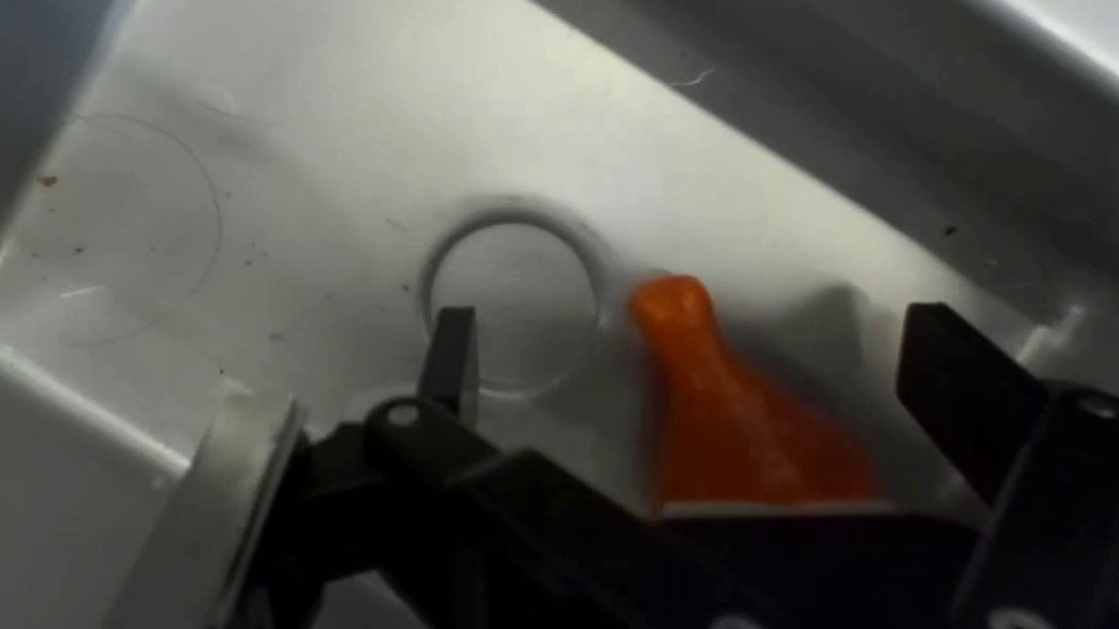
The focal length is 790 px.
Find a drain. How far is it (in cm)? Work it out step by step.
Location: (510, 271)
Endpoints: (466, 232), (566, 373)
Size in pixels = sqrt((566 - 466)^2 + (373 - 232)^2) = 173 px
True size ≈ 4.1 cm
Depth = focal length * true size / size in pixels = 790 * 4.1 / 173 = 18.7 cm
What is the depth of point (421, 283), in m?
0.185
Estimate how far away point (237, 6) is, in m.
0.178
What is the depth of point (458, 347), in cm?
13.6
